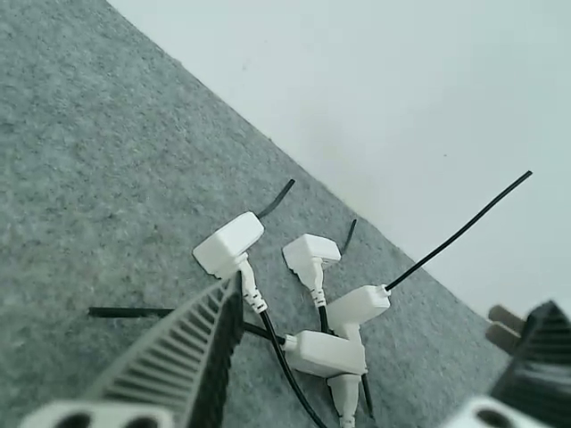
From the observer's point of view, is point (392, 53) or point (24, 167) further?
point (392, 53)

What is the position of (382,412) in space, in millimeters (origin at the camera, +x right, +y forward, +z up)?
(73, 303, -148)

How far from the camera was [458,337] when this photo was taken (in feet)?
1.635

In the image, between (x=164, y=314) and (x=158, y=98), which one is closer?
(x=164, y=314)

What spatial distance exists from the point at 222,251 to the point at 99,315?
3.15 inches

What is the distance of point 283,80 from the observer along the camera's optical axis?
42.0cm

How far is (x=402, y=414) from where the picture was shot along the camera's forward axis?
12.61 inches

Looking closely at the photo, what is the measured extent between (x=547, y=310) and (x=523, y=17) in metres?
0.393

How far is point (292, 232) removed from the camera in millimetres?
371

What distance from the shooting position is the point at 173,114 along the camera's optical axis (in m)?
0.350

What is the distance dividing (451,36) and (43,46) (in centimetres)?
35.6

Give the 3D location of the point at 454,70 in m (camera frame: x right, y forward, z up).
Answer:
(0.174, 0.415, 0.148)

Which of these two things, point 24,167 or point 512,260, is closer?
point 24,167

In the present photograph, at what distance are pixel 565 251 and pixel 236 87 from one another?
492 millimetres

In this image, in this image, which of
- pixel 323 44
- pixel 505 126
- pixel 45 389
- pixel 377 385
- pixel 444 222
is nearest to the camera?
pixel 45 389

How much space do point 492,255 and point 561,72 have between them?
0.254 metres

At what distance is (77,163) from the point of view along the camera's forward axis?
24.2cm

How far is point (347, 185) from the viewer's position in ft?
1.618

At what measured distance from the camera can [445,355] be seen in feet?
1.449

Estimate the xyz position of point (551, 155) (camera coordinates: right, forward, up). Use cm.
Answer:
(31.1, 47.0, 6.9)

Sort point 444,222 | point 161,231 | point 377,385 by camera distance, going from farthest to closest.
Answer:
point 444,222, point 377,385, point 161,231

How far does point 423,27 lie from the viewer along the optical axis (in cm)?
39.0

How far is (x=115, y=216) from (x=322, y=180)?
291 mm
